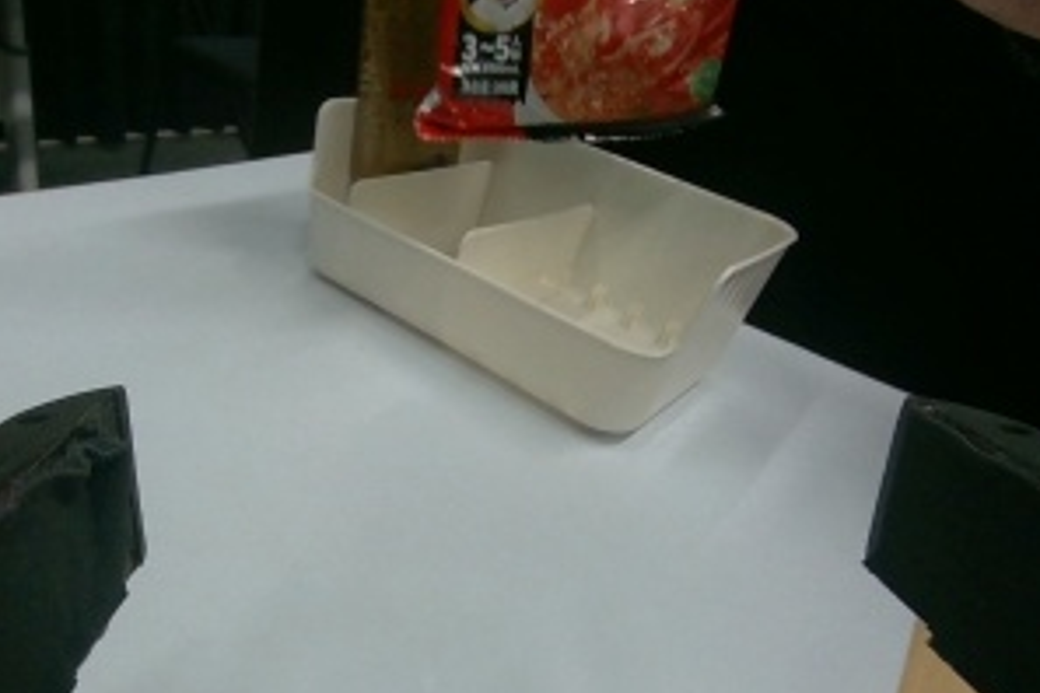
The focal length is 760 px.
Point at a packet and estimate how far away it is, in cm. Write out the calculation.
Position in the image: (579, 54)
Edges: (439, 57), (723, 57)
Apparent size = 723 - 439 = 284 px
Physical size: about 13.3 cm
Distance from the camera = focal length * physical size / apparent size = 760 * 13.3 / 284 = 35.6 cm
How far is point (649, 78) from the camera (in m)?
0.346
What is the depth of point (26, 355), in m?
0.317
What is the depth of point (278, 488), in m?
0.281
